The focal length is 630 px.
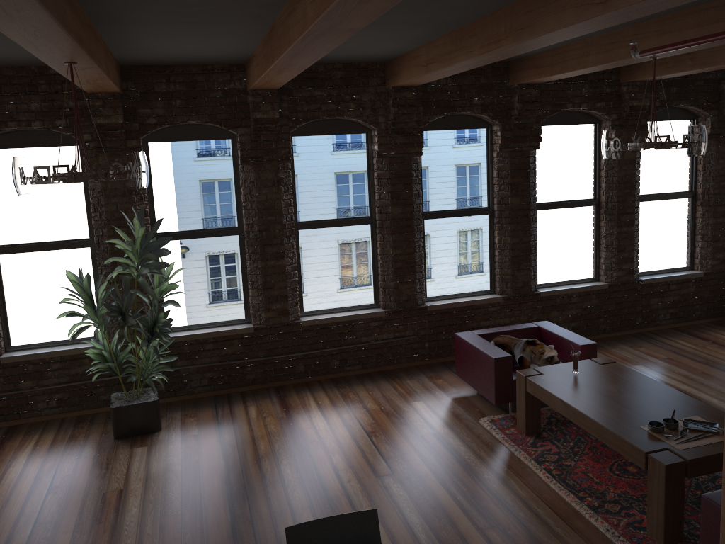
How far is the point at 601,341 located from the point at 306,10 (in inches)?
238

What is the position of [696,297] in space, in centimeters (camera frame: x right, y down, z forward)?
(439, 72, 825)

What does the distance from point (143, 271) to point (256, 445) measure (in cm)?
180

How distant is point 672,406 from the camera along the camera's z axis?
14.8ft

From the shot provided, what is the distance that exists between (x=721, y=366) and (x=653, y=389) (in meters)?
2.49

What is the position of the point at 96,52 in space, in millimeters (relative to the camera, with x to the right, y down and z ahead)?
(-1772, -1268, 4181)

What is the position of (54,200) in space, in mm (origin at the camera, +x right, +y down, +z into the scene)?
(-3026, -421, 6155)

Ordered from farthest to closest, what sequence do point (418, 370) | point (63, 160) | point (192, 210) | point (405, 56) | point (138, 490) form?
point (418, 370) → point (192, 210) → point (405, 56) → point (138, 490) → point (63, 160)

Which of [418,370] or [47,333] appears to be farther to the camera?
[418,370]

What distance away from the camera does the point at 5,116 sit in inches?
226

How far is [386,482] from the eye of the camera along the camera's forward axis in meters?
4.73

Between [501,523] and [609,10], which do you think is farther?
[501,523]

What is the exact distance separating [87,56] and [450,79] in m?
4.12

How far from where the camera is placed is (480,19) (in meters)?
4.53

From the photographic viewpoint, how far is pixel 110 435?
577cm

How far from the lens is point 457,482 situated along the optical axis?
4.69 metres

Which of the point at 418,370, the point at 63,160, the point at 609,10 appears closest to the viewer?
the point at 609,10

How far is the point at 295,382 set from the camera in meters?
6.85

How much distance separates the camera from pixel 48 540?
4.21 m

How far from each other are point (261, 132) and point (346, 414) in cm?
290

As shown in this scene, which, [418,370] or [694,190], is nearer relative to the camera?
[418,370]

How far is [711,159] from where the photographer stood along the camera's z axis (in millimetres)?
8054

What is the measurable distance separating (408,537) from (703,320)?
19.9ft
